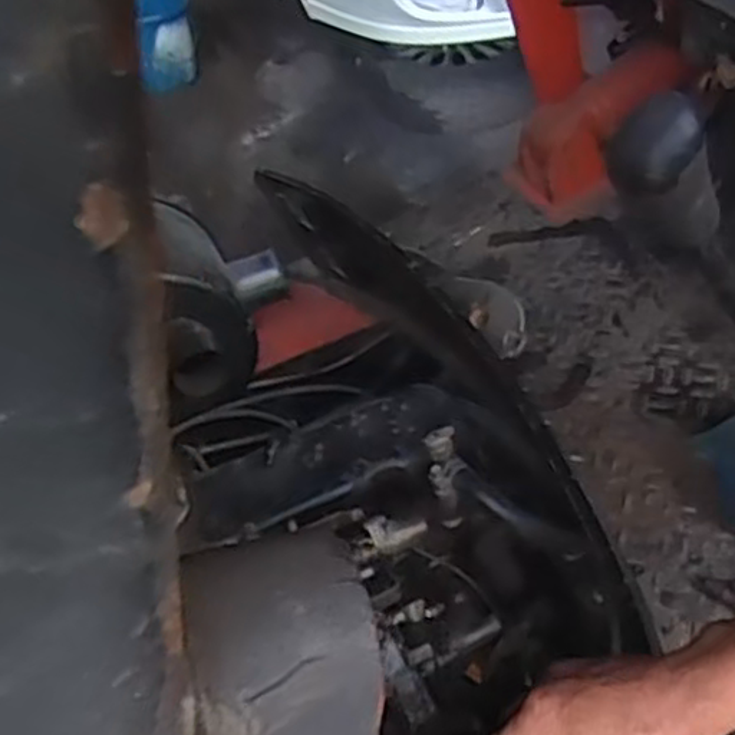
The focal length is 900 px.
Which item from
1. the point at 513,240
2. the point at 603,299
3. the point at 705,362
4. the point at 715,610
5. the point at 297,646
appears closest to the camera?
the point at 297,646

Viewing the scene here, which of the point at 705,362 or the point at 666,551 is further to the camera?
the point at 705,362

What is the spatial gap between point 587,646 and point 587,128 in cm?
62.5

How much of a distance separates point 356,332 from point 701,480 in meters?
0.46

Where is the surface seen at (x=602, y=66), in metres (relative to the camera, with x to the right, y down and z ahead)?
(0.313, -0.401, 1.153)

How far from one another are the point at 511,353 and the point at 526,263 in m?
0.18

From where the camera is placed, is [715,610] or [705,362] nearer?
[715,610]

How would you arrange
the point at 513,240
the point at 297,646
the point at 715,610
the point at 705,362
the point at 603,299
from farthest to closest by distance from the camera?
the point at 513,240 → the point at 603,299 → the point at 705,362 → the point at 715,610 → the point at 297,646

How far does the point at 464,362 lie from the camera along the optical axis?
1045 mm

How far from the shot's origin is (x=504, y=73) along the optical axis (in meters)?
2.29

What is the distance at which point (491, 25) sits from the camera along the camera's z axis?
191.3 centimetres

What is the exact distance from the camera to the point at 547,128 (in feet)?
3.71

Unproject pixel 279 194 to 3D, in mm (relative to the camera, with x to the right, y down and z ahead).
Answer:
(-96, -198, 1037)

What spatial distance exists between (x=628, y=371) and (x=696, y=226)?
0.55m

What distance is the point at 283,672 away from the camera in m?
0.13

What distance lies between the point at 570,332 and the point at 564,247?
0.14 m

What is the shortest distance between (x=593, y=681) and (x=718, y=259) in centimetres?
23.8

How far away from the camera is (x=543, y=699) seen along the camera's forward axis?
48.5 cm

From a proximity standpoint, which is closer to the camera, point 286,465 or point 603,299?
point 286,465

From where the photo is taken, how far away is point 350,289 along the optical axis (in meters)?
1.15

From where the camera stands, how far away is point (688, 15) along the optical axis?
724mm

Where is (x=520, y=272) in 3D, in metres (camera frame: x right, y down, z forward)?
(0.192, -0.119, 1.099)

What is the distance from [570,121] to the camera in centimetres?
111.3
